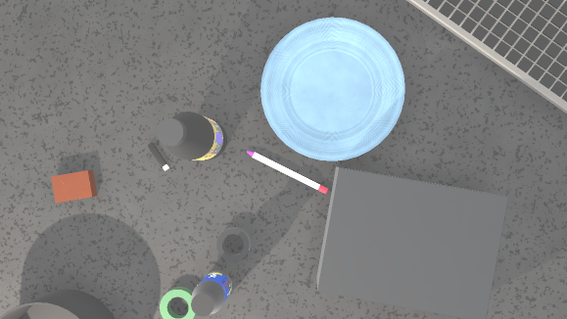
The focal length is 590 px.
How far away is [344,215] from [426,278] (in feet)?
0.43

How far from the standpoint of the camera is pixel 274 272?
865 millimetres

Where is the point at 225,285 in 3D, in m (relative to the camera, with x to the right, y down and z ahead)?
(-0.081, 0.177, 0.820)

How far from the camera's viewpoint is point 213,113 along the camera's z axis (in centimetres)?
87.1

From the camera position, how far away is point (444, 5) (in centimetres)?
83.8

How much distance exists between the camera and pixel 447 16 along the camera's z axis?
83.8cm

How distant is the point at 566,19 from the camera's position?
0.83 metres

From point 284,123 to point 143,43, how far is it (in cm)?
24.4

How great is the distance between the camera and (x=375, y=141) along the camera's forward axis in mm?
837

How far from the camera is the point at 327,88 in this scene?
2.817 feet

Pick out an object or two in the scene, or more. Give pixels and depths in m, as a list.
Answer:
- box [411,244]: 0.759 m
- pen [288,171]: 0.856 m
- bottle [211,294]: 0.760 m

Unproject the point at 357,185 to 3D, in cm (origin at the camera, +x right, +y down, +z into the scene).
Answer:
(9.6, 3.4, 76.3)

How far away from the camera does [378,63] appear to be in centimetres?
84.8

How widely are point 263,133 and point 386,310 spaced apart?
0.31 m
